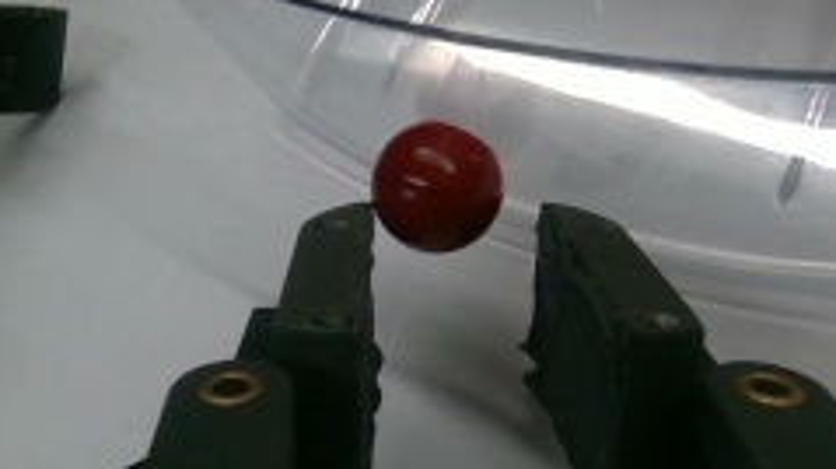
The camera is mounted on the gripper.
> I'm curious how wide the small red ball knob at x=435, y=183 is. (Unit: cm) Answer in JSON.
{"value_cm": 1.5}
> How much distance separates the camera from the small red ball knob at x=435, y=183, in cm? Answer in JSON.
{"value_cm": 8.8}
